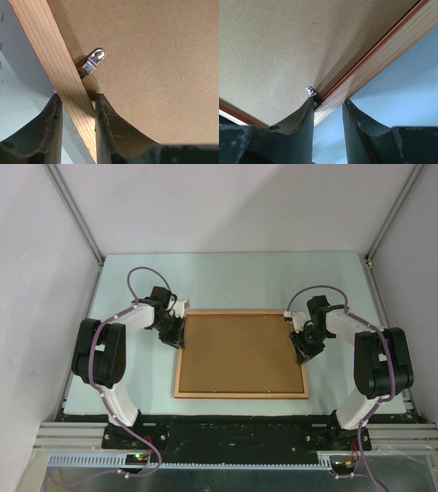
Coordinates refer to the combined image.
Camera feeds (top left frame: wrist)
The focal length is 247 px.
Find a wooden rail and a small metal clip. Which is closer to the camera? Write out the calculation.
Wooden rail: at (34, 17), depth ≈ 11.0 cm
Small metal clip: at (94, 59), depth ≈ 13.9 cm
Comparison: 11.0 < 13.9
Answer: wooden rail
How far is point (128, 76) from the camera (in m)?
0.154
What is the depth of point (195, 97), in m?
0.185
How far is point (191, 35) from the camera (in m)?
0.152
